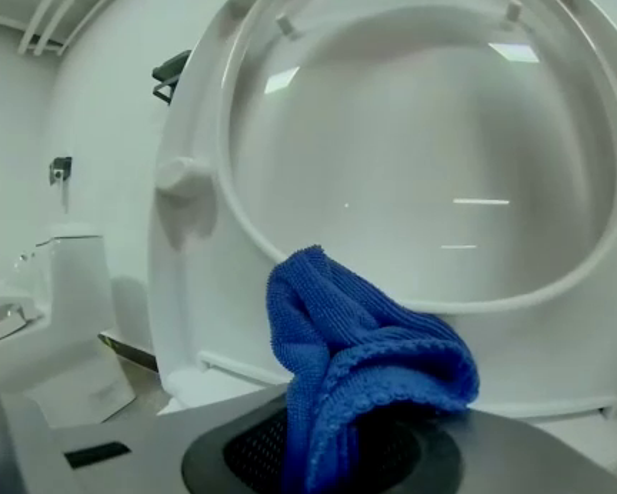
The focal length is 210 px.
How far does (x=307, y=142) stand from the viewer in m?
0.184

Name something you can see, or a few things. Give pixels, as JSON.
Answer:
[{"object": "raised toilet seat", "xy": [552, 284]}]

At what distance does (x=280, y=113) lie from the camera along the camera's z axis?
7.81 inches

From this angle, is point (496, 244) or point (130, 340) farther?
point (130, 340)

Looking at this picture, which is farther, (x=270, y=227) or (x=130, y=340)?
(x=130, y=340)

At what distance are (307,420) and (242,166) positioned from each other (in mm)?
213

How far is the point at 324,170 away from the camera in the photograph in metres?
0.175

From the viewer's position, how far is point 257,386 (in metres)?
0.135

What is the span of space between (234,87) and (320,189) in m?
0.173

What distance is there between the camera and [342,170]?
0.169m

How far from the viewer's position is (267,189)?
0.634ft

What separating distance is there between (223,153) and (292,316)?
18.9 cm

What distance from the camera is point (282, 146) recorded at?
19.3cm

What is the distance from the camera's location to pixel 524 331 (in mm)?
89

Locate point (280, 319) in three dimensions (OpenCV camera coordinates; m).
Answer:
(-0.012, 0.031, 0.090)

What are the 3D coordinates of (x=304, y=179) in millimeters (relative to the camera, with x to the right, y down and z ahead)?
(-3, -57, 181)

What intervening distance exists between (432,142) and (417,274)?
0.103m

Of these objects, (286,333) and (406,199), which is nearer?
(286,333)
